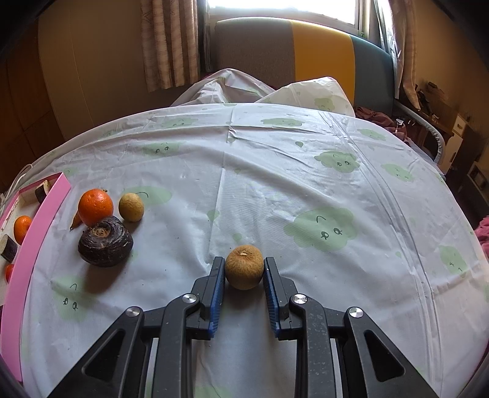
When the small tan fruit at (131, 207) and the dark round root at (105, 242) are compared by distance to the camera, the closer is the dark round root.
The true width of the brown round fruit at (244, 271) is twenty-four millimetres.
